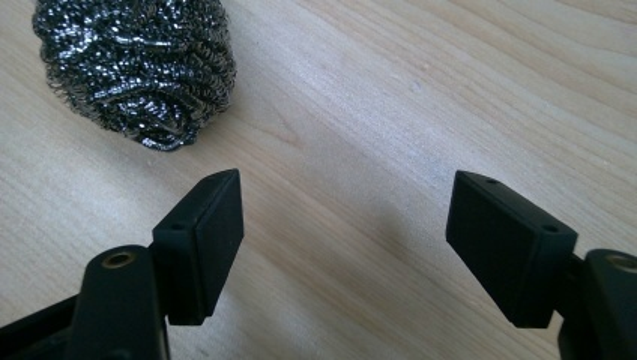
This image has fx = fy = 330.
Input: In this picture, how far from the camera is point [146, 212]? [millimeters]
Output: roughly 117 millimeters
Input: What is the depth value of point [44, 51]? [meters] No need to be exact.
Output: roughly 0.08 meters
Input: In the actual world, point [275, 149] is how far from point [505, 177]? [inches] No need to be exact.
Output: roughly 4 inches
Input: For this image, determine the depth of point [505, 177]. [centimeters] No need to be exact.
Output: roughly 13 centimeters
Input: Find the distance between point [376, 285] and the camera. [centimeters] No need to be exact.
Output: roughly 12 centimeters
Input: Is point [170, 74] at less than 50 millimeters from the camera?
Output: no
